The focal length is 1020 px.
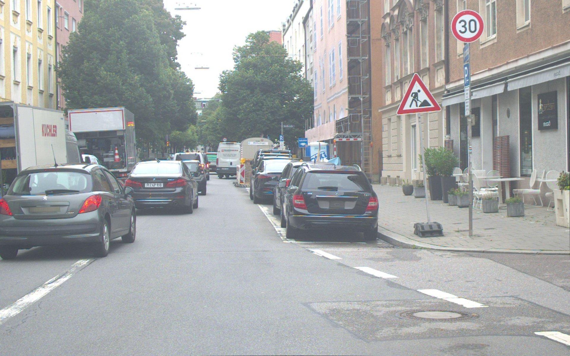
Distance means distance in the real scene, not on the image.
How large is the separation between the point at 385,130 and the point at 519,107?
25725 millimetres

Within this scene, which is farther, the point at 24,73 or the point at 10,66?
the point at 24,73

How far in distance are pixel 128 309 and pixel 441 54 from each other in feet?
98.8

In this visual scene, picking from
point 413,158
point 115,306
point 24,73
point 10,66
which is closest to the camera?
point 115,306

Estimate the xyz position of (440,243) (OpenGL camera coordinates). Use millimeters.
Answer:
(2780, -1214, -17956)

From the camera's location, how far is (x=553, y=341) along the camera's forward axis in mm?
8526

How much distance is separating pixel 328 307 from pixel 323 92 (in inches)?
2470

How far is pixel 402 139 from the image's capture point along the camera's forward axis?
156 feet

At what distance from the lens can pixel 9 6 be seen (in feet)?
171

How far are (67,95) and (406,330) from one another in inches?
2465

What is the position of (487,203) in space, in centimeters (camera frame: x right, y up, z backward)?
(511, -71, -2543)

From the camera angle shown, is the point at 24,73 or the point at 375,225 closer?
the point at 375,225

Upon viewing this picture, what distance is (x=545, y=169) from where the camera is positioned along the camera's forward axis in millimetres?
26099

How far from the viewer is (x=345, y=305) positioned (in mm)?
10514

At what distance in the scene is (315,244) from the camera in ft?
60.6

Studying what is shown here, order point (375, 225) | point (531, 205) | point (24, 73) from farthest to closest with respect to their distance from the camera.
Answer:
point (24, 73), point (531, 205), point (375, 225)

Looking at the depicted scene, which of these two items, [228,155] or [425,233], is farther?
[228,155]

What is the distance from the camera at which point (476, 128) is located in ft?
109

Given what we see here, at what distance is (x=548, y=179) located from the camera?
2597 centimetres

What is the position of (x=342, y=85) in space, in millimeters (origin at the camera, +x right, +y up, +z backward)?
(3528, 5262, -60682)

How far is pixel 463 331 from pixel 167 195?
18.2m

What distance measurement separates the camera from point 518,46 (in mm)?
28325

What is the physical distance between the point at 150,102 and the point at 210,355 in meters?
55.6
